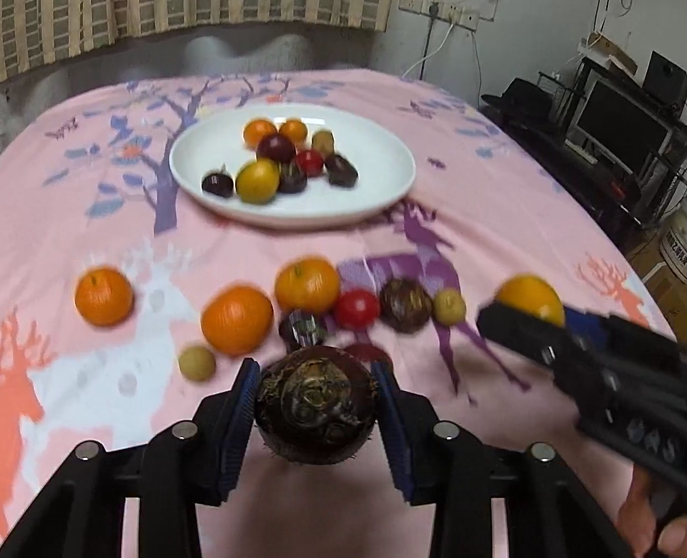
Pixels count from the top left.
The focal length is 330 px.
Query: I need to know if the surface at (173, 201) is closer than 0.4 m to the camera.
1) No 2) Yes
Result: 2
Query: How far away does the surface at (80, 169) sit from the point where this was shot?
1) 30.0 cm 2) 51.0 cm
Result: 1
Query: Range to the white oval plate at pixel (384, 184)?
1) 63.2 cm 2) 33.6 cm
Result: 2
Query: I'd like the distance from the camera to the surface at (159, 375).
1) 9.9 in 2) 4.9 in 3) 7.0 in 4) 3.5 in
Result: 3
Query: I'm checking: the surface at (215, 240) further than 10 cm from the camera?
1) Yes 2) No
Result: 1
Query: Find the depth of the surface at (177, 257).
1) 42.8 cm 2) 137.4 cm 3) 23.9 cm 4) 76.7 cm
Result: 3
